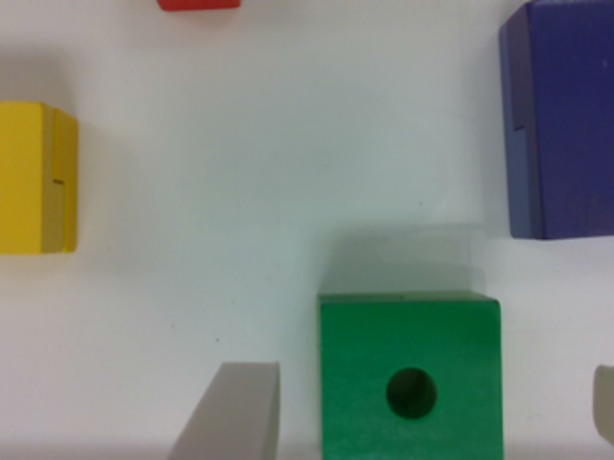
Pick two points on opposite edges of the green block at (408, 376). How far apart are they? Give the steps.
Physical size ≈ 5.6 cm
Edge pixels: (323, 376), (499, 376)
Size in the image = 499 − 323 = 176 px
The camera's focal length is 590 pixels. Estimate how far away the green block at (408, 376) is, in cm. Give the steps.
Distance = focal length × physical size ÷ size in the image = 590 × 5.6 ÷ 176 = 18.8 cm
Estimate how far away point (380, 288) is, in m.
0.216
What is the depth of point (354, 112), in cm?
21.6
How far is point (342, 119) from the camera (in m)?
0.216
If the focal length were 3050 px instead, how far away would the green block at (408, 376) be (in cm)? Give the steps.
Distance = focal length × physical size ÷ size in the image = 3050 × 5.6 ÷ 176 = 97.0 cm
